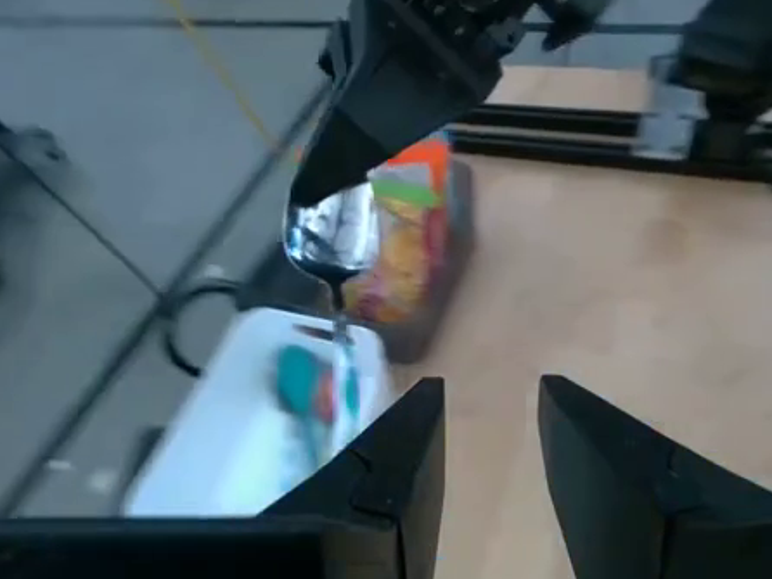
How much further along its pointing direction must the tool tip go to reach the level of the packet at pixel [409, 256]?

36.8 centimeters.

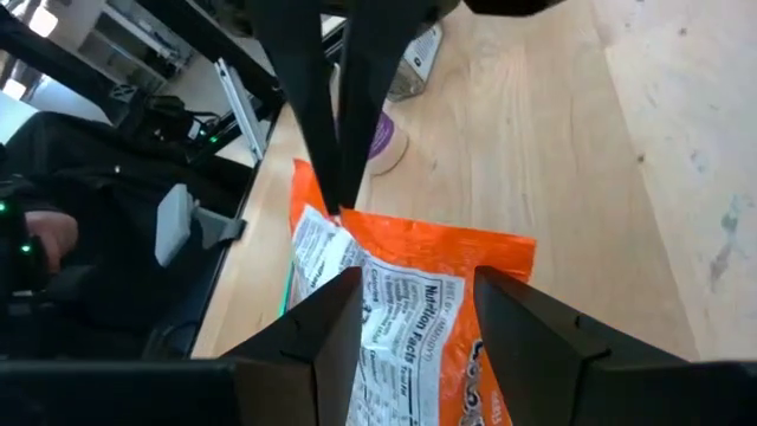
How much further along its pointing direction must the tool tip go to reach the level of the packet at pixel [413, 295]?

0.8 centimeters.

